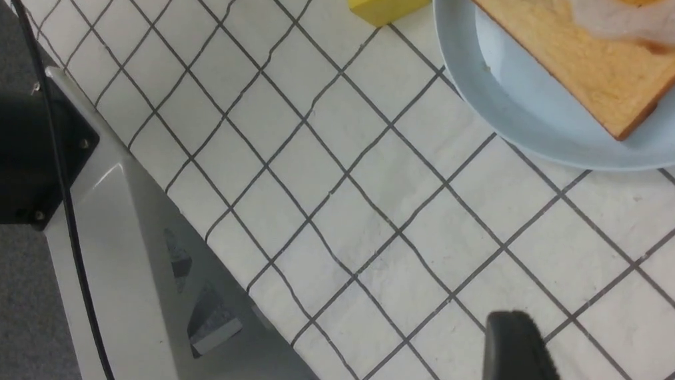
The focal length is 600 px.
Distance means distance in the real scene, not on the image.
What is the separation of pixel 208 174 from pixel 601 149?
25.5 centimetres

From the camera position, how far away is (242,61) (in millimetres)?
413

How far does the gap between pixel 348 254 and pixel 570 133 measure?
144 mm

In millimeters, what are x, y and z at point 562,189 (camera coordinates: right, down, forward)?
(114, 0, 304)

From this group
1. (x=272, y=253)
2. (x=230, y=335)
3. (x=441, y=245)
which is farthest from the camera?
(x=230, y=335)

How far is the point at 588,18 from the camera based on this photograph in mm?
282

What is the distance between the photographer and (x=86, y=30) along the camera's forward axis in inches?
19.49

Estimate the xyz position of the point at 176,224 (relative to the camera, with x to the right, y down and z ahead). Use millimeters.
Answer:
(-132, 29, 506)

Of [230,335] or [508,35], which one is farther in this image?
[230,335]

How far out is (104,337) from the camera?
21.31 inches

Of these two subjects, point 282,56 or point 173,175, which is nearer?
point 282,56

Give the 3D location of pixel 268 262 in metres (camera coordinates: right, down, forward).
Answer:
(-0.045, 0.047, 0.394)

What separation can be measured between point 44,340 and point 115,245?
3.967 ft

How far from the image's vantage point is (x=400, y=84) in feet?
1.16

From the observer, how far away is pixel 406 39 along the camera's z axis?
0.35m

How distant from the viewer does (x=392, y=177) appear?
0.35 meters

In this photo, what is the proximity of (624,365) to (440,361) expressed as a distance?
0.309 ft

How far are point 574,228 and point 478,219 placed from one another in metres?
0.05

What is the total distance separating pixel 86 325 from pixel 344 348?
0.28 metres

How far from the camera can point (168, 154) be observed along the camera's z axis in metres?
0.44

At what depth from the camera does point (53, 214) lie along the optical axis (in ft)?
1.66

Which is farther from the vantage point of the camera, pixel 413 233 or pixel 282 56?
pixel 282 56

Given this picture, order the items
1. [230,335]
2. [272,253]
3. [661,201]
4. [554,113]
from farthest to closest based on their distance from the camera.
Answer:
[230,335]
[272,253]
[554,113]
[661,201]
